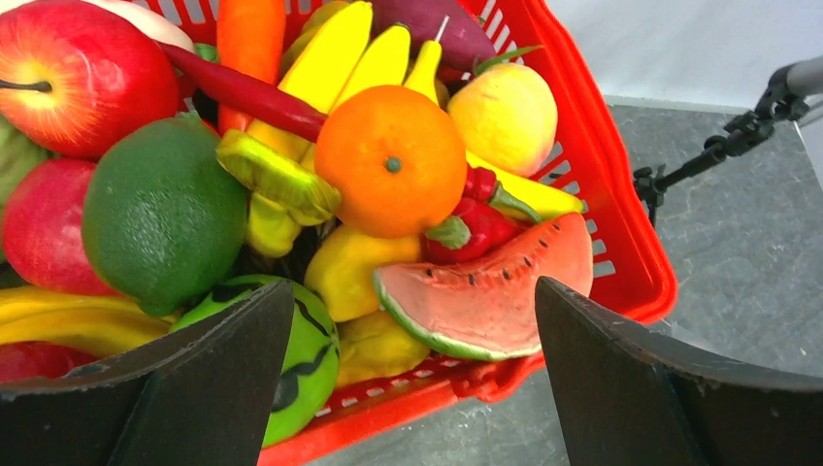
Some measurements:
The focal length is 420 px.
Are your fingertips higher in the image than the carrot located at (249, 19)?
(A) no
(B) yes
(A)
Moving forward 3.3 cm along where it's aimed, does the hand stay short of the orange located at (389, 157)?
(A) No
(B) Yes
(B)
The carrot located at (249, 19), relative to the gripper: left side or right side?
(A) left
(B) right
(A)
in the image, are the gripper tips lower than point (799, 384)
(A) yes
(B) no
(B)
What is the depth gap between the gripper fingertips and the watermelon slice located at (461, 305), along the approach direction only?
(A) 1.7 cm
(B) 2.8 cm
(B)
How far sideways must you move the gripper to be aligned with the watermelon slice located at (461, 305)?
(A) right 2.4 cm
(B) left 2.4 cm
(A)
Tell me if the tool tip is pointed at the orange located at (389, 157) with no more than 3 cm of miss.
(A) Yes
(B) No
(A)
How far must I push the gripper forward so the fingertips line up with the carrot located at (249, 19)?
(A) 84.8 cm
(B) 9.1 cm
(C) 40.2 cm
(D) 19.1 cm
(D)
